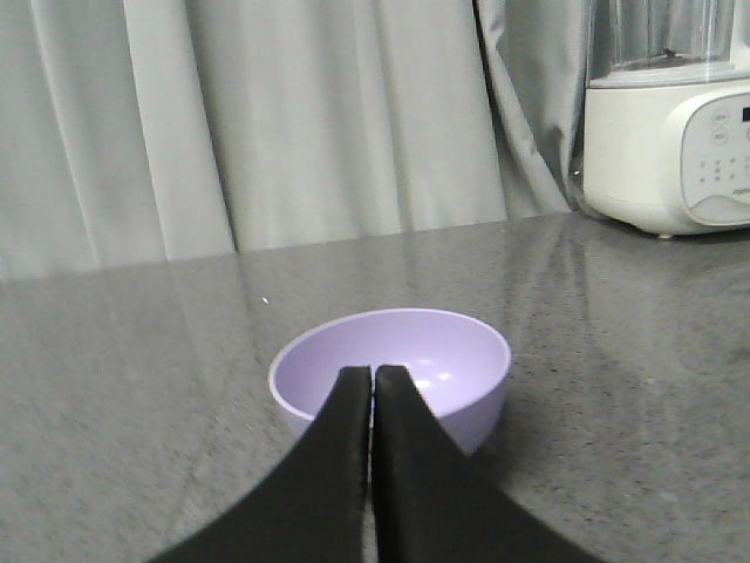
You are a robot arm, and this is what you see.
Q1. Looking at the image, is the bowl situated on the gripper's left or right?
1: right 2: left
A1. 1: right

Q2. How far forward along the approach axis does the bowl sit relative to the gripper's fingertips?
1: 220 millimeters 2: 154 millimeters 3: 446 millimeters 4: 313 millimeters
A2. 1: 220 millimeters

